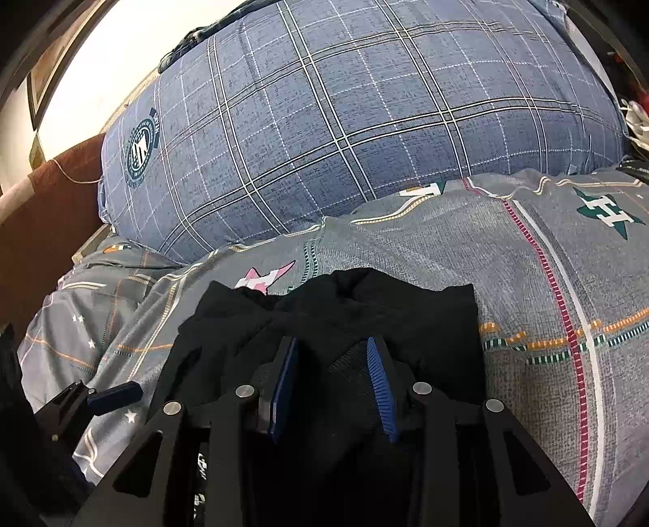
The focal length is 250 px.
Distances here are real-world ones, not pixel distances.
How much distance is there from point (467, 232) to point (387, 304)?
0.368 feet

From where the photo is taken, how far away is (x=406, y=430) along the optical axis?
0.061 meters

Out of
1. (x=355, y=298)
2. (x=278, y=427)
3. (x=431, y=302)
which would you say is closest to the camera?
(x=278, y=427)

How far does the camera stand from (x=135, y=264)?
0.406 m

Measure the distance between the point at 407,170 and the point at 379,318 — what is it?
27.6cm

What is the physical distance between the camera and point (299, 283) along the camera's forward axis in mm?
222

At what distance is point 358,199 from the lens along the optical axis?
358 mm

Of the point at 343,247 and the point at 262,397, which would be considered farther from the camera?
the point at 343,247

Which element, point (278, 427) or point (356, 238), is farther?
point (356, 238)

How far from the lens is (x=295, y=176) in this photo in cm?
34.4

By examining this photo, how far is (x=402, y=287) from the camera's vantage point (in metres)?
0.150

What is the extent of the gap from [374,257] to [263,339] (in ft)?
0.362

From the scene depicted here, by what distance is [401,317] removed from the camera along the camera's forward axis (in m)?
0.122

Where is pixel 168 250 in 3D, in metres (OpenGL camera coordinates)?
(-0.341, 0.061, -0.444)

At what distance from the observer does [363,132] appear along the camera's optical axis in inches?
11.88

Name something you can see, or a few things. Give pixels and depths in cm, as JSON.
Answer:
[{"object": "pants", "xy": [333, 316], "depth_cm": 13.6}, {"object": "large blue plaid pillow", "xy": [345, 122], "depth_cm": 30.0}]

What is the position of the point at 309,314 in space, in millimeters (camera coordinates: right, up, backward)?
(-12, -20, -140)

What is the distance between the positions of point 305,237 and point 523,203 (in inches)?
10.01
